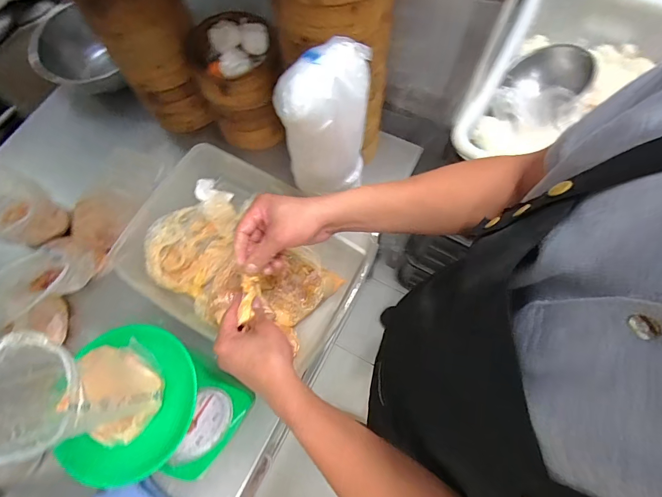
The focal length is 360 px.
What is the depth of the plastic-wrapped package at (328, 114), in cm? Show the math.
Edges: (334, 36), (321, 195)
Physical size ≈ 19.0 cm
Size in the image = √((334 - 321)² + (195 - 36)²) = 160 px
Distance from the camera = focal length × physical size / size in the image = 360 × 19.0 / 160 = 42.8 cm
